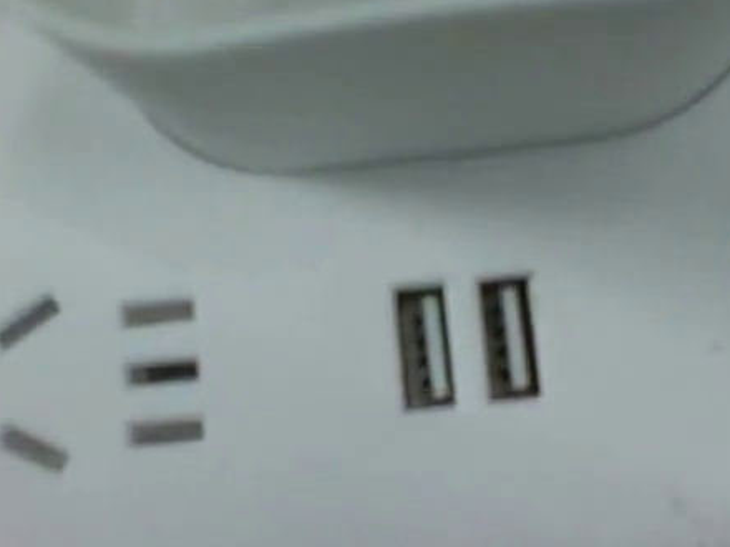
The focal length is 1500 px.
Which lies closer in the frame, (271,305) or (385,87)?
(385,87)

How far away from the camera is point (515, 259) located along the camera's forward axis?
151 millimetres

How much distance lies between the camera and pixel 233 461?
0.495 ft

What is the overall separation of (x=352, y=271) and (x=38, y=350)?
34mm

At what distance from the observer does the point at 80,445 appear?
6.02 inches

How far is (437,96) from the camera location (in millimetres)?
125

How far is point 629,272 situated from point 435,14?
5.7 cm

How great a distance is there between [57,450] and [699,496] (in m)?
0.065

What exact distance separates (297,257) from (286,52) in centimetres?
5.0

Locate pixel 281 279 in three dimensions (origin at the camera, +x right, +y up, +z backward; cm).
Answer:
(-0.9, -0.1, -15.3)

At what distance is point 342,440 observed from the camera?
15.0cm

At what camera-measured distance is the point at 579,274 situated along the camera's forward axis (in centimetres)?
15.0

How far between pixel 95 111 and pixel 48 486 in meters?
0.039

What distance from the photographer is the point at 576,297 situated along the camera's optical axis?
0.150 m

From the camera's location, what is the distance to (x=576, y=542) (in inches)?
5.78

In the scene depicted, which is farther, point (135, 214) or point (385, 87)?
point (135, 214)

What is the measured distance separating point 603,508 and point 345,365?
2.9 cm

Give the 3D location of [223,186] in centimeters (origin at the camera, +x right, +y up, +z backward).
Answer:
(-1.5, 0.9, -15.4)

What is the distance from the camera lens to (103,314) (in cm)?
15.4

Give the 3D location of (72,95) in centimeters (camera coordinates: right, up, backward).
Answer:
(-3.1, 1.9, -15.7)

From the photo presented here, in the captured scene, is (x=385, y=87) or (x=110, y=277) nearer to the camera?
(x=385, y=87)
